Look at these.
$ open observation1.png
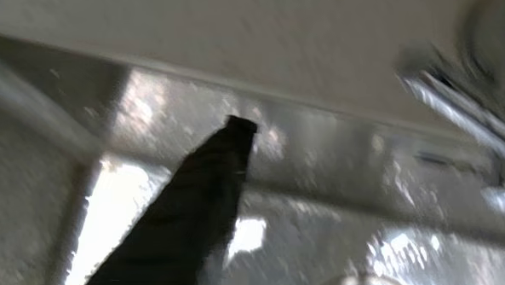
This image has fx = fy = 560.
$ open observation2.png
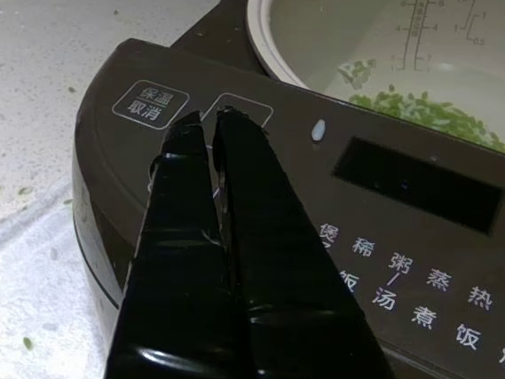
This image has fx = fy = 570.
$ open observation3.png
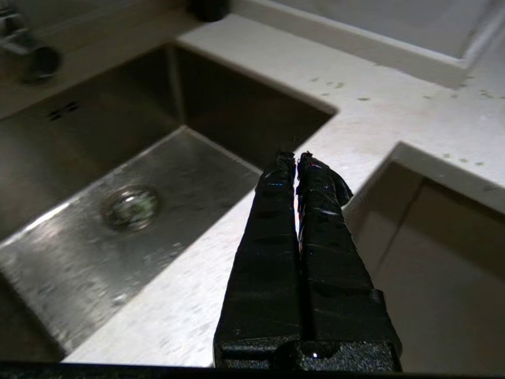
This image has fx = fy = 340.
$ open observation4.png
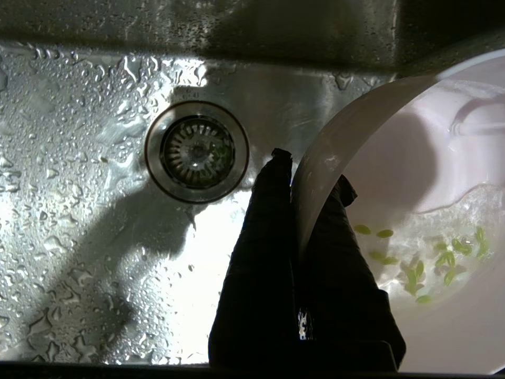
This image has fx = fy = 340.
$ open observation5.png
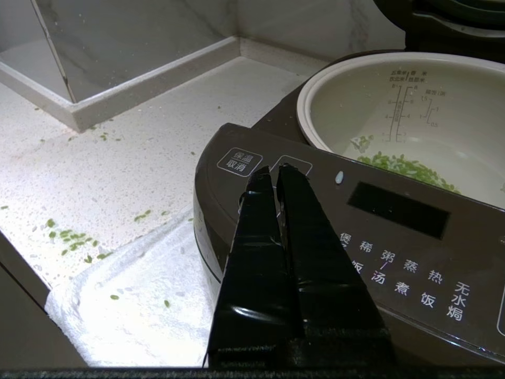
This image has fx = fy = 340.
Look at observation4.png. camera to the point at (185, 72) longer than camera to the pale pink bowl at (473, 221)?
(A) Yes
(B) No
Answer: (A)
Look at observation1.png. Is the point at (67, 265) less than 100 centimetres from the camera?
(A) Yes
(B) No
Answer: (A)
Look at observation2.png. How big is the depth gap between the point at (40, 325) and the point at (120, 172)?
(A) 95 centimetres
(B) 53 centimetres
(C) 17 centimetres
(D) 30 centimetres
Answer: (C)
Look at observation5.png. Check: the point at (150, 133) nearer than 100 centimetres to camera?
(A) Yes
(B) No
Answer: (A)
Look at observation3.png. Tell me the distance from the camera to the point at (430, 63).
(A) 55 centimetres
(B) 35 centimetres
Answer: (A)
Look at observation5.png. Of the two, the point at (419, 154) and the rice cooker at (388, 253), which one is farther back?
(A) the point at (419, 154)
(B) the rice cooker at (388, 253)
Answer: (A)
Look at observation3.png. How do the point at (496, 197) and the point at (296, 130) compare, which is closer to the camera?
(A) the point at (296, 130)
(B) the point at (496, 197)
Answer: (B)
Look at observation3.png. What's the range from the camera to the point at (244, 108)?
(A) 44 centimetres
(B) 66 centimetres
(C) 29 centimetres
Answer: (B)
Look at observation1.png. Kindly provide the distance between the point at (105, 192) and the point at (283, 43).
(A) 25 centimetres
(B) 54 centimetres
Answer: (A)
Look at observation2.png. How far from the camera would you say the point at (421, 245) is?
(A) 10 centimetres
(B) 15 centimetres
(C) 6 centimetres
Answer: (B)
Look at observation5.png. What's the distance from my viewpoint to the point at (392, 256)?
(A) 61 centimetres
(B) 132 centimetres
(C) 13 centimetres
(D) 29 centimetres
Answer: (C)
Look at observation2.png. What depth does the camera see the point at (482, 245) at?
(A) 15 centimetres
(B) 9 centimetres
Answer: (A)
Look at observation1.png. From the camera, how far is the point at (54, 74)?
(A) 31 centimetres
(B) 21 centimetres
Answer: (A)
